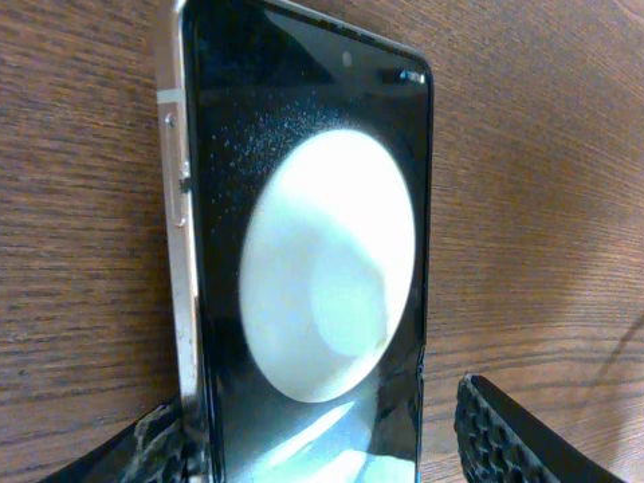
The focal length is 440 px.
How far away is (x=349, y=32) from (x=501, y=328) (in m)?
0.112

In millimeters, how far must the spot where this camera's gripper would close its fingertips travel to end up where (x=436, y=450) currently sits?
67

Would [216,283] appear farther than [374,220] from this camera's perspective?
No

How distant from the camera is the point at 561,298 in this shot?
0.168m

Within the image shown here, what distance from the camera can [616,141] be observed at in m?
0.172

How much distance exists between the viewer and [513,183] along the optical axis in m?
0.142

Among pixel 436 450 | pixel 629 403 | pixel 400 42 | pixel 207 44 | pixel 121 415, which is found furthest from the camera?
pixel 629 403

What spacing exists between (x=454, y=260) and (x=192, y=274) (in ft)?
0.283

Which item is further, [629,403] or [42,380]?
[629,403]

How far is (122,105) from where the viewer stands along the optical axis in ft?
0.271

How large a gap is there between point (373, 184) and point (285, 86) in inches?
1.12

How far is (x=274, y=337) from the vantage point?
0.084 m

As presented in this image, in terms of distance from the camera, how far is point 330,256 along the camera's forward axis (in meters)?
0.090

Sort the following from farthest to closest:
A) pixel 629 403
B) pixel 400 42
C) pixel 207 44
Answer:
pixel 629 403
pixel 400 42
pixel 207 44

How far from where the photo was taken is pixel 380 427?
0.107 m

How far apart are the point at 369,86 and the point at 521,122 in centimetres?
7.5

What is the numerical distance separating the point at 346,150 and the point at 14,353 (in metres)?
0.071

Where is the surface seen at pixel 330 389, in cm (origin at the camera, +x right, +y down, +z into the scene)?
(0.2, 3.2, 9.5)

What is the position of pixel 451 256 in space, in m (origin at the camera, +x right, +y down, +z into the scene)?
(0.040, 0.005, 0.132)

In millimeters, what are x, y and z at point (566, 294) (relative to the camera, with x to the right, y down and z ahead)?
(99, 21, 169)

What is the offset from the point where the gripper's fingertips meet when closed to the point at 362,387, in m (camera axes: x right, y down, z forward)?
(0.004, 0.000, 0.006)

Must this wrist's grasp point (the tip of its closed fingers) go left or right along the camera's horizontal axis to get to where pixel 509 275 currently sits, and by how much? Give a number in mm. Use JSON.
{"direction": "right", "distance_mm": 60}

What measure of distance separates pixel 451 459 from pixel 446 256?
73 millimetres

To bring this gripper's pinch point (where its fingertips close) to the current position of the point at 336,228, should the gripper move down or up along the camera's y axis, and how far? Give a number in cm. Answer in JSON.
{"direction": "up", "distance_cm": 3.7}

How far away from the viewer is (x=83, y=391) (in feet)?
0.284

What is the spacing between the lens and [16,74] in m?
0.075

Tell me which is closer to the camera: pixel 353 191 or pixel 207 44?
pixel 207 44
